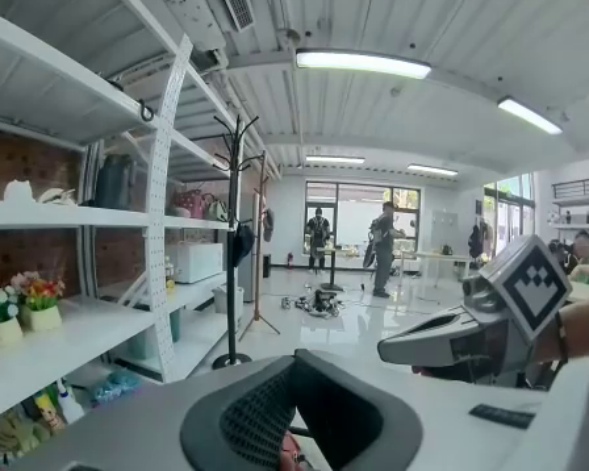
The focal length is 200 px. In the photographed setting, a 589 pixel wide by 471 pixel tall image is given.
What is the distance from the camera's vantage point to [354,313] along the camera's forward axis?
2.341 meters

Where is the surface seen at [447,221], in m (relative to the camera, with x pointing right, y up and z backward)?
(4.345, 0.487, -4.877)

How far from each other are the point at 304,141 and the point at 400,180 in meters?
2.919

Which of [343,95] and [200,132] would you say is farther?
[343,95]

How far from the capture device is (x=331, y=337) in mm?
1733

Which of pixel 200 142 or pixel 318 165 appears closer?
pixel 200 142

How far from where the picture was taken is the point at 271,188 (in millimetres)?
4948

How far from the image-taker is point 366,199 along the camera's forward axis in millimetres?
4942

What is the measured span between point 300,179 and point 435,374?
502.3 centimetres

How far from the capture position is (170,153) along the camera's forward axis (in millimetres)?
1086

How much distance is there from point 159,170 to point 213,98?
0.735 m

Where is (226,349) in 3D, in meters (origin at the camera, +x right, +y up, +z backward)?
(-0.564, -0.934, -1.423)

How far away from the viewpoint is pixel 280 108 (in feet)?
9.300

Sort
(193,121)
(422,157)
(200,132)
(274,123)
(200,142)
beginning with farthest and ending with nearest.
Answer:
(422,157)
(274,123)
(200,142)
(200,132)
(193,121)

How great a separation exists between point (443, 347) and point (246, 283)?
8.358 ft

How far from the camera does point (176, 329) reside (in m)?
1.154

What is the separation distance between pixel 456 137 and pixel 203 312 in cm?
479.0

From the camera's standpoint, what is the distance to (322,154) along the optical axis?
4244 mm

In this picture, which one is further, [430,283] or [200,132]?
[430,283]

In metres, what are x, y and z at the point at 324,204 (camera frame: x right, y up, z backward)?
(0.743, 0.785, -4.967)

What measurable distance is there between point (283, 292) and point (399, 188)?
160.87 inches

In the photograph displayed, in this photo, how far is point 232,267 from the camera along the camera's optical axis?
1222 millimetres

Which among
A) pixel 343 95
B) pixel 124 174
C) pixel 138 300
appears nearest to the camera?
pixel 124 174
